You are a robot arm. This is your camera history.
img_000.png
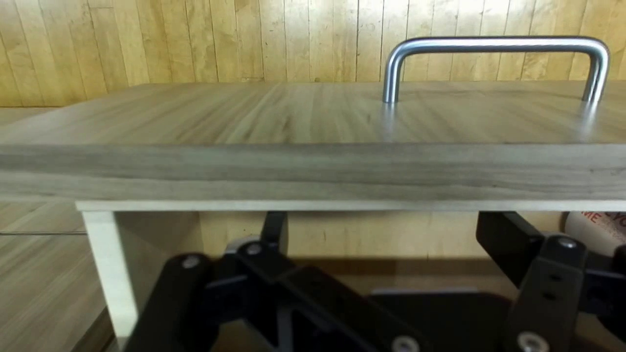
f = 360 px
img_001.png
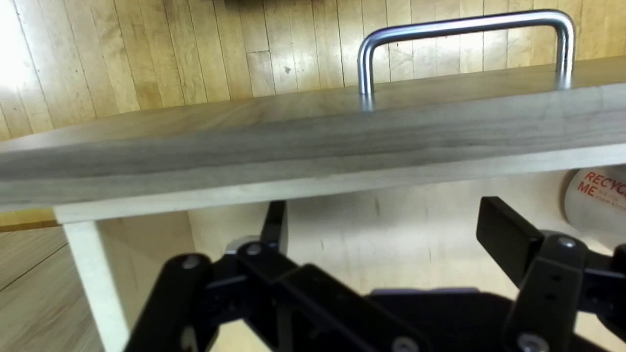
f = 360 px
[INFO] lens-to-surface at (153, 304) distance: 9 centimetres
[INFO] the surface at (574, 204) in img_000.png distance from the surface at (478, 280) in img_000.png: 15 centimetres
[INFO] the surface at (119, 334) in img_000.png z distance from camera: 17 centimetres
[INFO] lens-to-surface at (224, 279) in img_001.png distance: 11 centimetres
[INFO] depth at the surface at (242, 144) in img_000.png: 12 centimetres
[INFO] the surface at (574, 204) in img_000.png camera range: 12 centimetres
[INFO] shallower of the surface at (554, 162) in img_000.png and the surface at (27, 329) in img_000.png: the surface at (554, 162) in img_000.png
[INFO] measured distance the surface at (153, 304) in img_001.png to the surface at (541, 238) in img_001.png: 12 centimetres
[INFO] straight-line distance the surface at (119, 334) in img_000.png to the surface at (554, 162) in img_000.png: 19 centimetres
